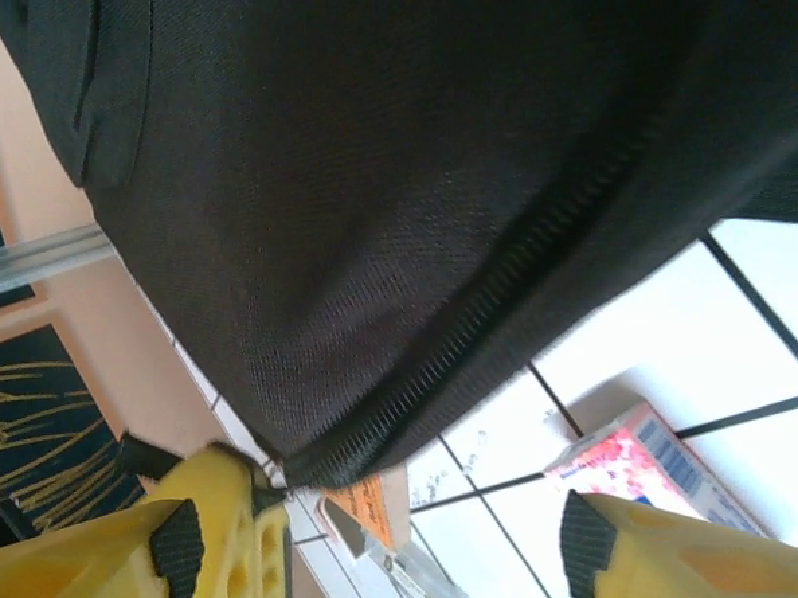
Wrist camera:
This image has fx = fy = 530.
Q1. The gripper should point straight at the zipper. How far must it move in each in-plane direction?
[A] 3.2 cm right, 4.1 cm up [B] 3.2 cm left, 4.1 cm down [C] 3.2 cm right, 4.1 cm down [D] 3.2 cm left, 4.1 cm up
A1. A

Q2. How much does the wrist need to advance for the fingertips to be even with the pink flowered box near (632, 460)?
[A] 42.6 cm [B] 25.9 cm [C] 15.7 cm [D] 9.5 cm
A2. D

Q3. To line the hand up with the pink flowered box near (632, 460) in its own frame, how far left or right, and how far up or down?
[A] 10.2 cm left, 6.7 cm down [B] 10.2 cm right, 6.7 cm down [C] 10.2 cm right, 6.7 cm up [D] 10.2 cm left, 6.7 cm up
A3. B

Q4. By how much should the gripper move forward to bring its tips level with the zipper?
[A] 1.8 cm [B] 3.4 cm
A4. B

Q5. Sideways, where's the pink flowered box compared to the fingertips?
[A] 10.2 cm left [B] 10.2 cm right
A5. B

